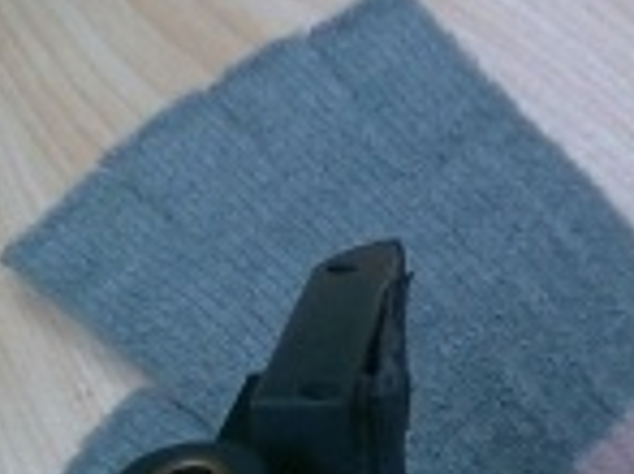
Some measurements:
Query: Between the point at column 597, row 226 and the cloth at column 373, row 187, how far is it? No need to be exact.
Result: ~43 millimeters
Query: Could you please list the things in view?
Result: Blue-grey fabric, a black gripper, a light wood-grain surface
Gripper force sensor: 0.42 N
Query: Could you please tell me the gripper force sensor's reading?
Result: 0.42 N
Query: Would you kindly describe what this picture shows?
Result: A black gripper is seen over a piece of blue-grey fabric lying on a pale wood-grain surface.
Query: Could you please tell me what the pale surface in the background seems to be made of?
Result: It seems to be made of wood or a wood-look material.
